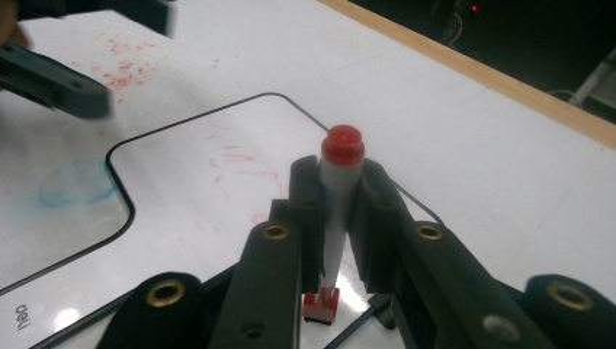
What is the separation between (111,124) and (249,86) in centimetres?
12.7

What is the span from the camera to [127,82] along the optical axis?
0.301 m

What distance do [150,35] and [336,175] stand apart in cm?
38.2

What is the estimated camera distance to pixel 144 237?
186mm

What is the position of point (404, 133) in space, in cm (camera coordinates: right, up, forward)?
(8.8, 3.7, 28.5)

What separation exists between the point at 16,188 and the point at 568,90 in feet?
5.861

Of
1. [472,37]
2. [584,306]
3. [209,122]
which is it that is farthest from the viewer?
[472,37]

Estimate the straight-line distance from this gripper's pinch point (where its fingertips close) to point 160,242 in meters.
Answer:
0.124

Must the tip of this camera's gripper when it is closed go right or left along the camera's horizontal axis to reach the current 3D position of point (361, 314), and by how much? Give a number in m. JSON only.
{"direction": "right", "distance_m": 0.020}

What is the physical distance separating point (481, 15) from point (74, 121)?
186.5 centimetres

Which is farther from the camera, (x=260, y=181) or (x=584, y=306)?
(x=260, y=181)

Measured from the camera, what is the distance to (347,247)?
0.193 meters

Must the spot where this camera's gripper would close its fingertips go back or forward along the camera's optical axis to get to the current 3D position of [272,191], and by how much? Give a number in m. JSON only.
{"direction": "forward", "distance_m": 0.107}

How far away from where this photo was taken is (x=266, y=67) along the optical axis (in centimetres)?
34.4

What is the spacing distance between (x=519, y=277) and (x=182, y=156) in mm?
241

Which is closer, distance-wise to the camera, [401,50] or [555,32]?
[401,50]

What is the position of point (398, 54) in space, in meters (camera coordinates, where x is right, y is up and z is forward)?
(0.115, 0.151, 0.396)

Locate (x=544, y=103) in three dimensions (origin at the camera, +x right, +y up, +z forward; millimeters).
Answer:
(289, 86, 382)

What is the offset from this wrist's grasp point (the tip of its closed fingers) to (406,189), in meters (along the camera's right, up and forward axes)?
(0.065, -0.005, 0.123)

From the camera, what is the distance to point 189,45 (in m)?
0.362

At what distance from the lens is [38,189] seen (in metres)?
0.207

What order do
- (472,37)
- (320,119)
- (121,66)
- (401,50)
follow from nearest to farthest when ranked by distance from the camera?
(320,119), (121,66), (401,50), (472,37)

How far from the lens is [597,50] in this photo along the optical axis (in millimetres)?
1240

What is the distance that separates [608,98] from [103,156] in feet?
5.620

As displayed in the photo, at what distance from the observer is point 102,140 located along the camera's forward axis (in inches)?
9.59

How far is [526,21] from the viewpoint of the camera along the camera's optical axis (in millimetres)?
1425

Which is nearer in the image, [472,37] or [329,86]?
[329,86]
